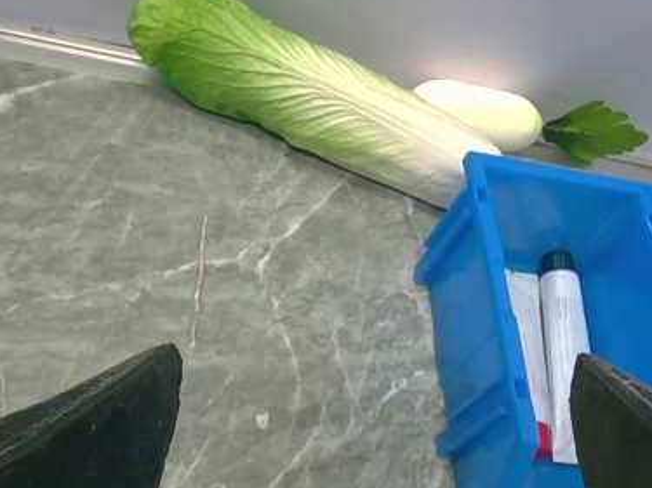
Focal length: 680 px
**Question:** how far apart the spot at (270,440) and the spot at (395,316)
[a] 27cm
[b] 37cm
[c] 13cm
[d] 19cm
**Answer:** c

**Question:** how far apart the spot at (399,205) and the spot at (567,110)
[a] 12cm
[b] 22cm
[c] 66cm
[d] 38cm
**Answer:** b

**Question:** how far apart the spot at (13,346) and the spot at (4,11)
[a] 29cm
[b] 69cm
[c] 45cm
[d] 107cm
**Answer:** a

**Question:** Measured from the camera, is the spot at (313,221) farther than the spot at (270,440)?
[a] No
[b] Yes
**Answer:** b

